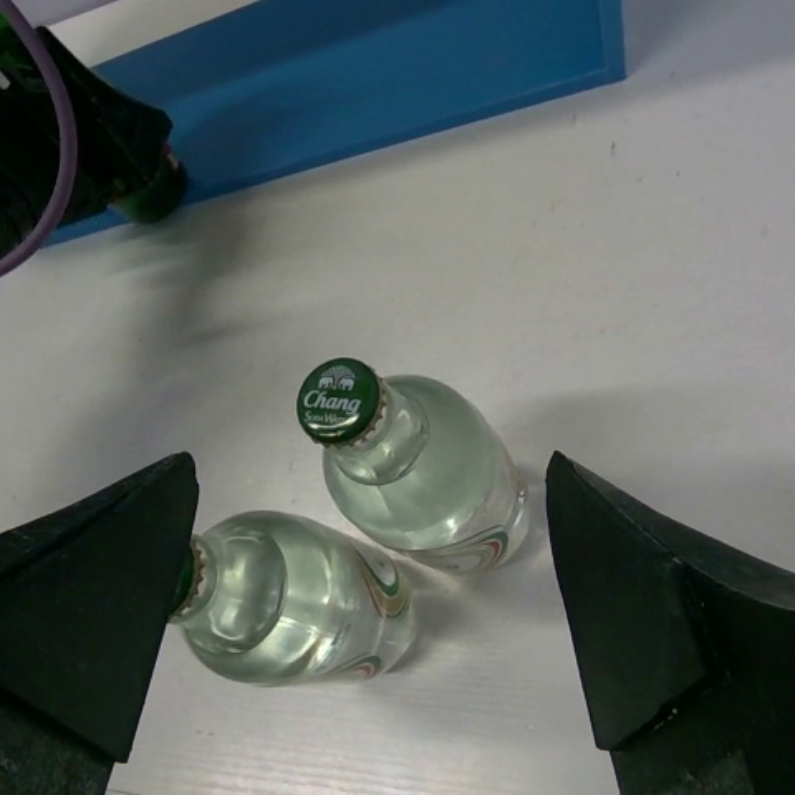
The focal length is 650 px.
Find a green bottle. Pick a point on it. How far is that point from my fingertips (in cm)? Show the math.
Where the fingertips would meet: pixel (367, 475), depth ≈ 14.9 cm
Green bottle: pixel (419, 472), depth ≈ 21.6 cm
Ahead = object depth - fingertip depth = 21.6 - 14.9 = 6.7 cm
Right of the fingertips ≈ 1.5 cm
Down from the fingertips ≈ 0.8 cm
Distance = √(ahead² + right² + down²) = √(6.7² + 1.5² + 0.8²) = 6.9 cm
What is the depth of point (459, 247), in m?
0.401
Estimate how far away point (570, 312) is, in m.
0.358
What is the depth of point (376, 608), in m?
0.263
